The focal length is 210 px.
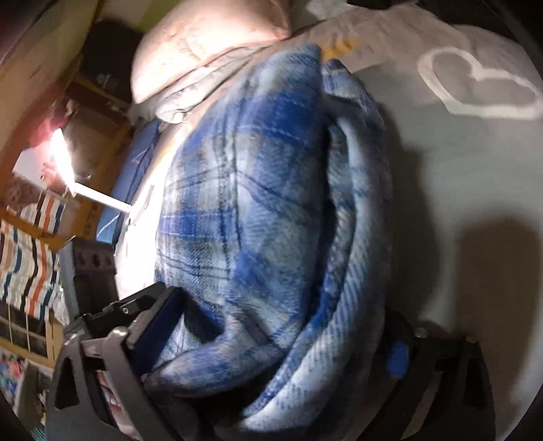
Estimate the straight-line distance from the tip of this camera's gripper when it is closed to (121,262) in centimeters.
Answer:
62.0

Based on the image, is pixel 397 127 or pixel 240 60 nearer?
pixel 397 127

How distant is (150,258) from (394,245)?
1.284 ft

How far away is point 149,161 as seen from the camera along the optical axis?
81.4cm

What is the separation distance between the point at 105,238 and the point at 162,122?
0.59 m

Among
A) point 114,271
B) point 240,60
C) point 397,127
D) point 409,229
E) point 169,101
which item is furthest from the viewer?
point 169,101

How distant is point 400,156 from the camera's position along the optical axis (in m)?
0.11

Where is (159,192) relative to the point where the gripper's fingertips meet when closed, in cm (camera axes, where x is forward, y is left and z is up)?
(33.8, 28.0, 13.0)

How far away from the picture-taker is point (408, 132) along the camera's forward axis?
10.7cm

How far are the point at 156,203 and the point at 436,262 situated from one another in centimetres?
52.3

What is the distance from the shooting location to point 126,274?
448 mm

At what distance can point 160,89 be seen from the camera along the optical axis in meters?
0.54

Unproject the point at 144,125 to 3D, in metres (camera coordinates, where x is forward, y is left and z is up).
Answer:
(0.889, 0.692, 0.573)

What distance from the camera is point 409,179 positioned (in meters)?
0.10

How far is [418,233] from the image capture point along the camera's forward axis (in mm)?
88

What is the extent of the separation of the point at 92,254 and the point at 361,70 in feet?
1.16

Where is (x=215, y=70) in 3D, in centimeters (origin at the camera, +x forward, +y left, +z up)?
(46.5, 16.0, 46.6)

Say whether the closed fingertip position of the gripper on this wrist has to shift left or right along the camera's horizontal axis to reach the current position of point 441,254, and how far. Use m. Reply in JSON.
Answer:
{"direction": "right", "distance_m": 0.083}

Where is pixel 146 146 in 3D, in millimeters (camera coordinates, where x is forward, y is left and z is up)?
(807, 587, 393)

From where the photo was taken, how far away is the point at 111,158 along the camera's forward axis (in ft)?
2.97

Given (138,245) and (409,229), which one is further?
(138,245)

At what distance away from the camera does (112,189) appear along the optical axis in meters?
0.83

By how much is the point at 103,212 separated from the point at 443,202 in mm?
1064

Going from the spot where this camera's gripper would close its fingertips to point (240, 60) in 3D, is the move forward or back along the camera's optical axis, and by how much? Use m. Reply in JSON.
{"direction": "forward", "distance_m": 0.301}

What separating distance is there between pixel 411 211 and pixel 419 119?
0.236 ft

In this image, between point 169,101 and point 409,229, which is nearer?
point 409,229

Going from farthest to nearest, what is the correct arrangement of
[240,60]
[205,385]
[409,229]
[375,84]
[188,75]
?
[188,75] → [240,60] → [375,84] → [409,229] → [205,385]
